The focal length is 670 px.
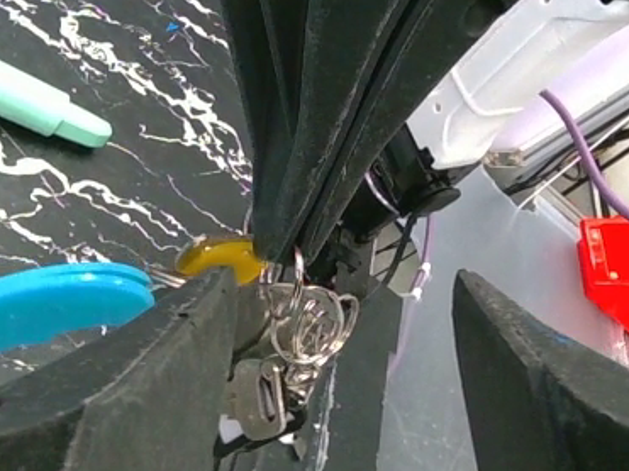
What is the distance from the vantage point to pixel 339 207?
0.523ft

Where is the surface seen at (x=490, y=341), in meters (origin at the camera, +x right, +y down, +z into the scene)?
(0.028, 0.017, 0.104)

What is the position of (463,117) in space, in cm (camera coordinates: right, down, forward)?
(10.6, -8.4, 46.4)

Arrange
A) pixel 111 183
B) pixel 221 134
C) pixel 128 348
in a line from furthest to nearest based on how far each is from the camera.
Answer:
pixel 221 134
pixel 111 183
pixel 128 348

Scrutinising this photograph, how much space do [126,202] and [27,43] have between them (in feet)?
0.460

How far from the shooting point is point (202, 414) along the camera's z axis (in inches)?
4.66

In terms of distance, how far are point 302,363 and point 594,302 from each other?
31.64 inches

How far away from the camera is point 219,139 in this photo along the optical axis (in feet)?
1.880

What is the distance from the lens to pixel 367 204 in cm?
58.9

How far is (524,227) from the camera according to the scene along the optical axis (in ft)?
2.842

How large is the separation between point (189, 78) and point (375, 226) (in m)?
0.211

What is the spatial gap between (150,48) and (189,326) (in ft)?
1.673

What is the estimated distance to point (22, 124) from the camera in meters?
0.443

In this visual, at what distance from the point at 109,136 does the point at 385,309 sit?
11.23 inches

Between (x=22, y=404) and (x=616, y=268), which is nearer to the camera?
(x=22, y=404)

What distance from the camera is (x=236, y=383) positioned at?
19.9cm

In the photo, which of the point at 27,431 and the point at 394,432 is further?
the point at 394,432

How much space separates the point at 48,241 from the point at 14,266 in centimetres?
2.9

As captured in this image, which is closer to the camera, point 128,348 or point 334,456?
point 128,348

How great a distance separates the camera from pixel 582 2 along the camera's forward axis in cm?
36.2

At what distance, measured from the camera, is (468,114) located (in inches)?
18.17

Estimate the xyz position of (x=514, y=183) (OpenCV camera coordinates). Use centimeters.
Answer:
(27.2, -7.1, 88.8)

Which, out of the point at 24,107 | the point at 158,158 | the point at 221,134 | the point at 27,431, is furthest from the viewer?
the point at 221,134
